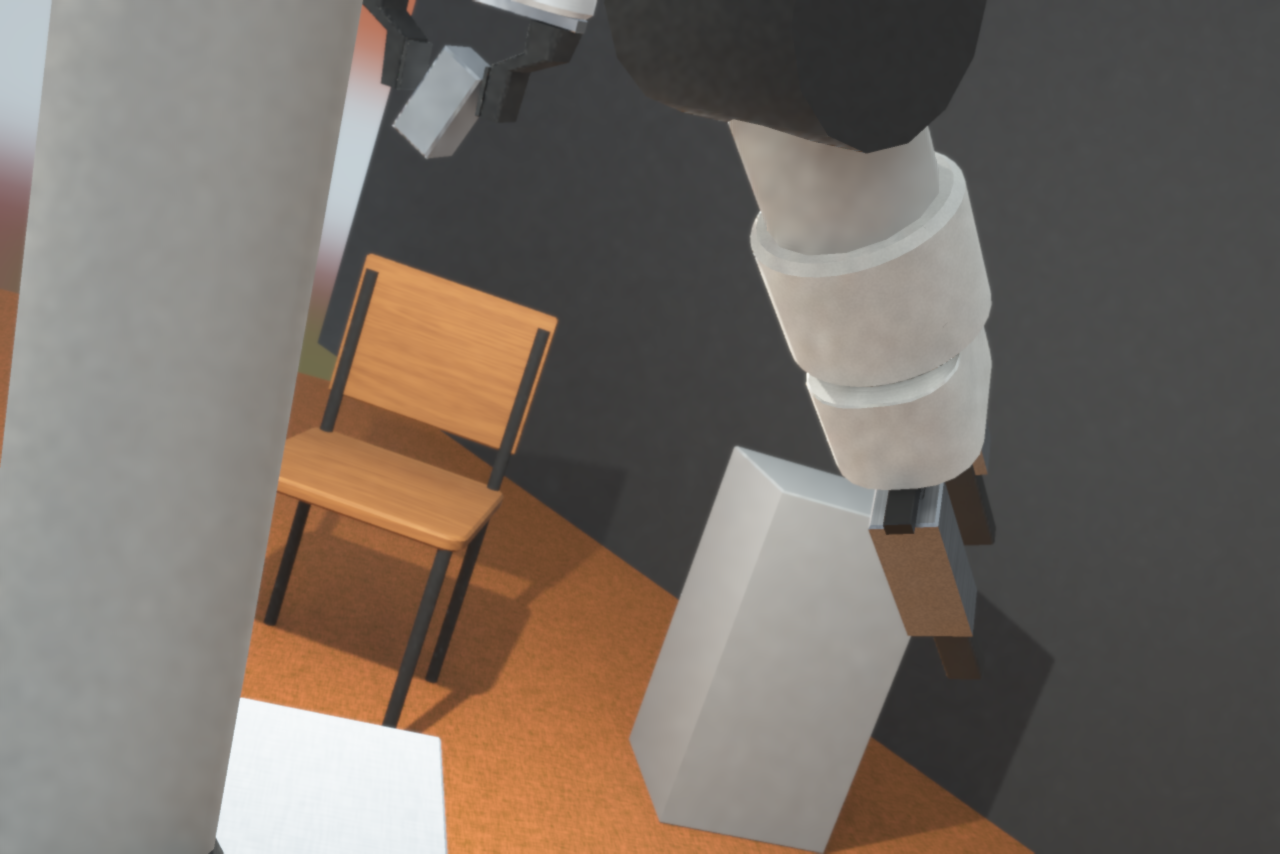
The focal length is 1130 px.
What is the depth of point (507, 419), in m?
2.384
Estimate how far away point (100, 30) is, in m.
0.204
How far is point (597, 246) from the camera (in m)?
4.101
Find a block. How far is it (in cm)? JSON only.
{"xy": [443, 103], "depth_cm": 54.4}
